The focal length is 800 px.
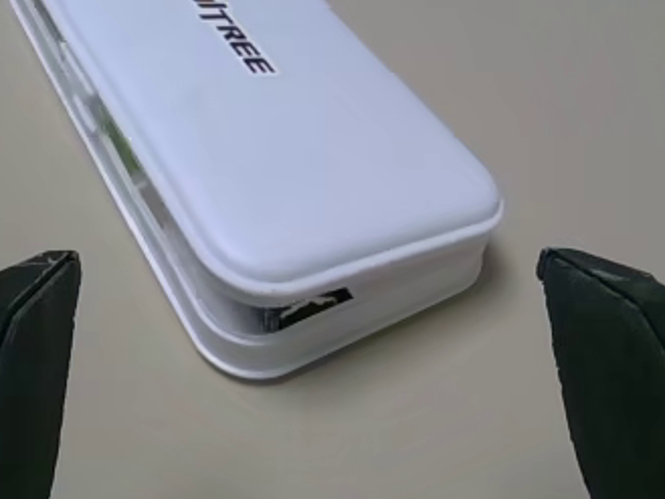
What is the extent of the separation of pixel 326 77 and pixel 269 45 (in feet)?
0.068

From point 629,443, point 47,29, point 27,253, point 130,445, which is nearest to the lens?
point 629,443

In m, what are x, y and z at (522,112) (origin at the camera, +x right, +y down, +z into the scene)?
(0.061, -0.044, 0.264)

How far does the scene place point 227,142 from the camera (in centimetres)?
19.8

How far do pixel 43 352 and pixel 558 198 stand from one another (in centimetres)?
17.7

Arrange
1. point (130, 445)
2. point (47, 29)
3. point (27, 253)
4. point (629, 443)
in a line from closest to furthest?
point (629, 443) → point (130, 445) → point (27, 253) → point (47, 29)

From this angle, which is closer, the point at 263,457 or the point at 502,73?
the point at 263,457

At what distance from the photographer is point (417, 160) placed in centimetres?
20.3

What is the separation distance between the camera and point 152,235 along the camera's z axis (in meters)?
0.207

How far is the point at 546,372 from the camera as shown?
205 mm

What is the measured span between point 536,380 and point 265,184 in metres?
0.082

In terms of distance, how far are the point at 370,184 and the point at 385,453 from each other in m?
0.063

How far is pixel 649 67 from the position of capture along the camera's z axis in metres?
0.288

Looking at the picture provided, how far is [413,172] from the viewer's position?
7.89 inches

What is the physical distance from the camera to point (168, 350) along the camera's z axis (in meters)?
0.194

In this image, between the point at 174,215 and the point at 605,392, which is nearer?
the point at 605,392

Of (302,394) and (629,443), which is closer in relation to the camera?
(629,443)

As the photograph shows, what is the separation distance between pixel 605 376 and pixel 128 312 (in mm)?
127

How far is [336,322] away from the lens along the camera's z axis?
19.0cm

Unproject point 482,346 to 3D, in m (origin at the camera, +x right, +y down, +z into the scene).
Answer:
(0.037, 0.025, 0.207)

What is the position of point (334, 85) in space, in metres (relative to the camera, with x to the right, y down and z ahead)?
(0.000, -0.045, 0.219)

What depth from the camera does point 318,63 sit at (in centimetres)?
22.4
